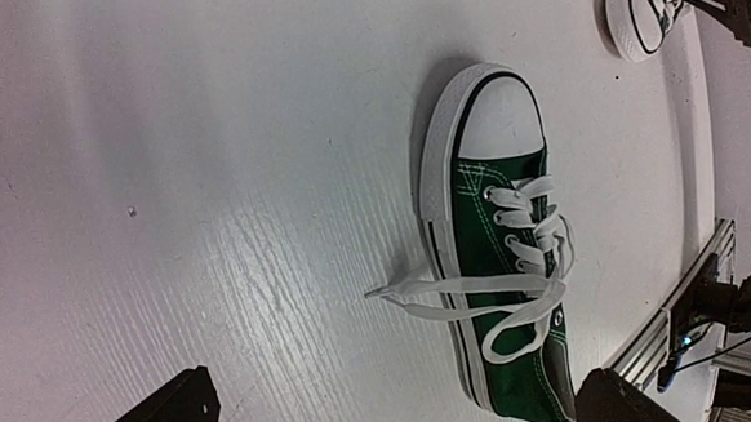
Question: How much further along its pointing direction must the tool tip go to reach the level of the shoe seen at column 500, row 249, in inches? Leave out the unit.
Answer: 6.0

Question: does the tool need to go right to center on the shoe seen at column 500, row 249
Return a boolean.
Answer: true

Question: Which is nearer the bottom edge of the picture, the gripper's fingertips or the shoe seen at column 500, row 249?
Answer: the gripper's fingertips

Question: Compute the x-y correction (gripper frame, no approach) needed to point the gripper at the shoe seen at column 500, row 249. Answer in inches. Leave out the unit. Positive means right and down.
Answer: [2.3, 2.6]

